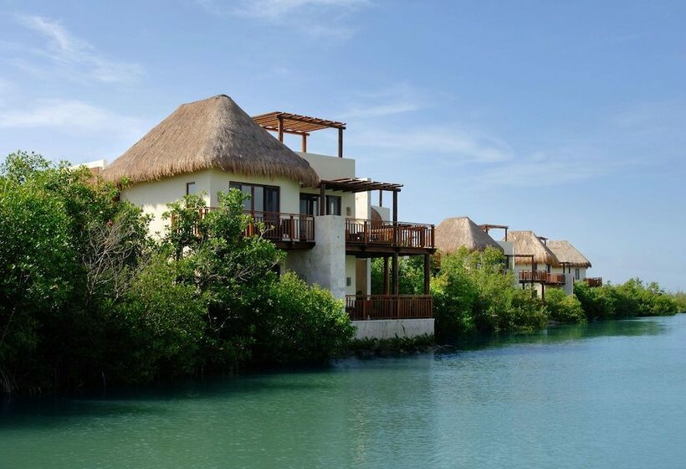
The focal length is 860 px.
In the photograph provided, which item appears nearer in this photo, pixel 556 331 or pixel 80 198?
pixel 80 198

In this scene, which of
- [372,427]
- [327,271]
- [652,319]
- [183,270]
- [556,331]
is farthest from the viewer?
[652,319]

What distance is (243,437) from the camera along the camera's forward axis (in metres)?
13.6

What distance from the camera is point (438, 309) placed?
1364 inches

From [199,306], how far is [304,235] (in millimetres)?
7747

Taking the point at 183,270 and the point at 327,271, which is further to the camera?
the point at 327,271

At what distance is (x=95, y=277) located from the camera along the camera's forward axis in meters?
18.6

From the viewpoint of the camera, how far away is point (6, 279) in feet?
51.9

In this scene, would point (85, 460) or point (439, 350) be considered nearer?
point (85, 460)

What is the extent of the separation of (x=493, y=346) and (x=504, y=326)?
453 inches

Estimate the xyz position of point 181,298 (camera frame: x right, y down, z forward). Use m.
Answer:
(-3.68, 1.46, 19.55)

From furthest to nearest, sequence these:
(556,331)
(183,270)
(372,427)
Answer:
(556,331) → (183,270) → (372,427)

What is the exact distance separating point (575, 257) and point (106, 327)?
61495 mm

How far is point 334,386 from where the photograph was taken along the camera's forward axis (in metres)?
19.6

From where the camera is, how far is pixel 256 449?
12773 millimetres

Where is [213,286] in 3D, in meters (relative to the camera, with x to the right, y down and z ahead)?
(-3.22, 1.30, 21.33)

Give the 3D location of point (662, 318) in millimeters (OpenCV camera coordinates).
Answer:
(24356, 6416, 65250)

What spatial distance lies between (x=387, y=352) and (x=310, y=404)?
11410 millimetres

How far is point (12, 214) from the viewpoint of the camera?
15992 mm

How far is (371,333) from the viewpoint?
91.6 feet

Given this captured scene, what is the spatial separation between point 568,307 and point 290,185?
33.5m

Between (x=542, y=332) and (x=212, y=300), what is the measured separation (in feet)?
87.4

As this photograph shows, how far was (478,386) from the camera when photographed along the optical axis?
1983cm
